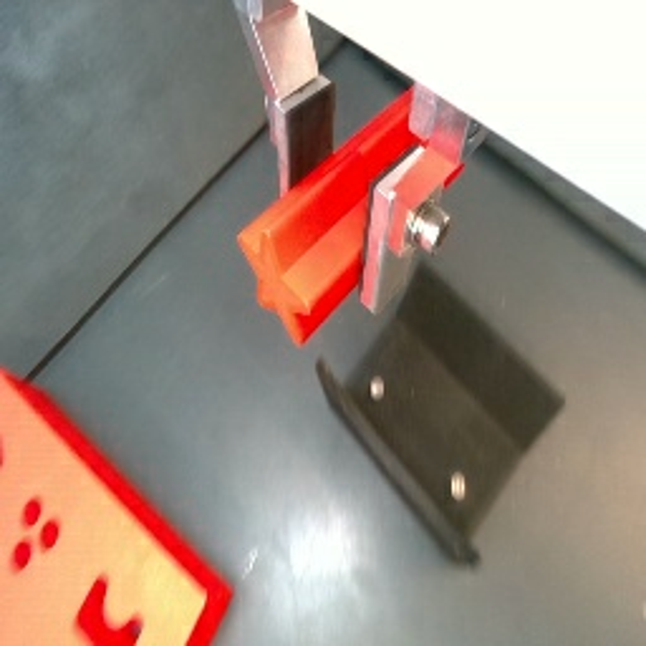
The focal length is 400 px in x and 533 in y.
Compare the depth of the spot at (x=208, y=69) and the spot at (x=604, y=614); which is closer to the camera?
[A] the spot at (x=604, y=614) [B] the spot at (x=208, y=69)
[A] the spot at (x=604, y=614)
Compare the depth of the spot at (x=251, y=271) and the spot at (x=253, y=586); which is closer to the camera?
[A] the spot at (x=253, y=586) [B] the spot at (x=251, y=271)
[A] the spot at (x=253, y=586)
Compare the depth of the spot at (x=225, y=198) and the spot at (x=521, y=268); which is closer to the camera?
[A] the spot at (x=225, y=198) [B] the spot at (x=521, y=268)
[B] the spot at (x=521, y=268)
